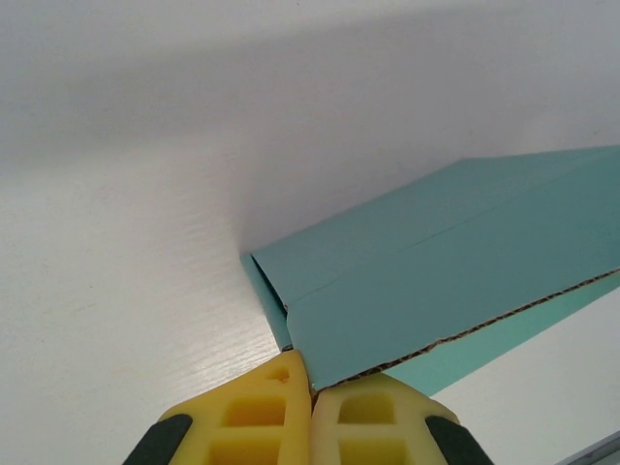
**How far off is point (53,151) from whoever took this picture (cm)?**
17 cm

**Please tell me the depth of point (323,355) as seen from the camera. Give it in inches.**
3 in

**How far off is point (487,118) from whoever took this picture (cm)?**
23 cm

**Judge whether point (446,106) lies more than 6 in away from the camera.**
yes

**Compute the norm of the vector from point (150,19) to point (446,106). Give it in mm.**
162 mm

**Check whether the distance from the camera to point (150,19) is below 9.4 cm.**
no

